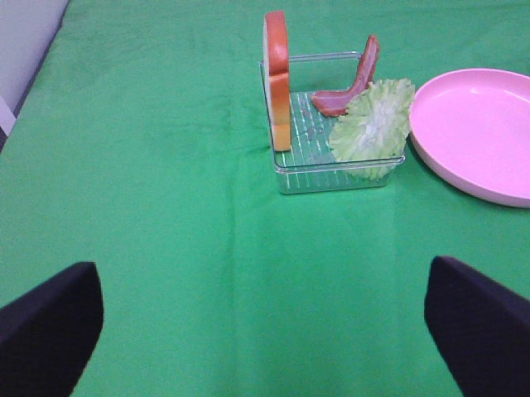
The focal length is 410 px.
Q: lateral offset of the cheese slice at [275, 29] from the end effector's fingertips. I need it in centimeters. -> Right by 1.6cm
Q: lateral offset of the lettuce leaf from the end effector's fingertips. I need it in centimeters. -> Right by 12.9cm
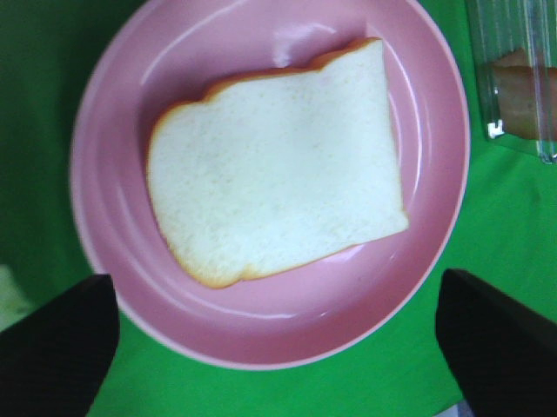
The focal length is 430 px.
Q: lateral offset of the plate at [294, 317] from the end effector's fingertips. I need it in centimeters. -> Right by 1.2cm
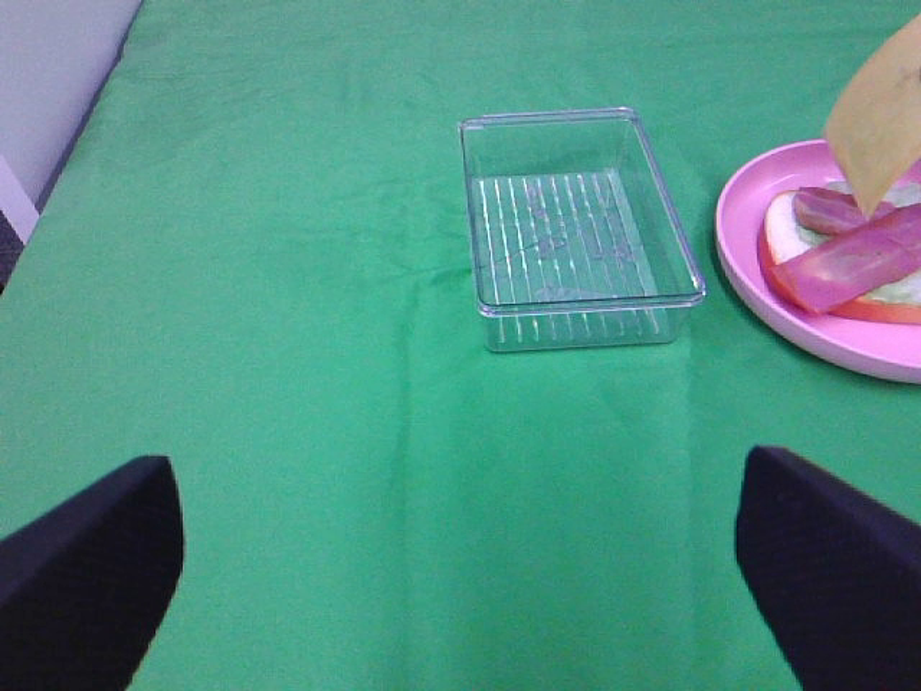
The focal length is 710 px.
Q: lateral offset of the plate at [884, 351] from the end effector's fingertips. I need it in centimeters. -> Right by 26.4cm
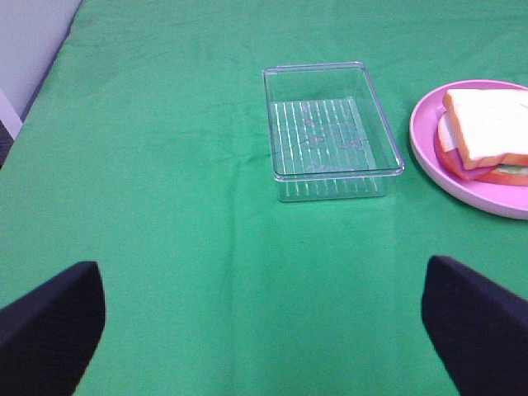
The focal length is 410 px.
Q: lateral offset of the plate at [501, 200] from the end effector's fingertips. I need it in centimeters. -> Right by 25.9cm
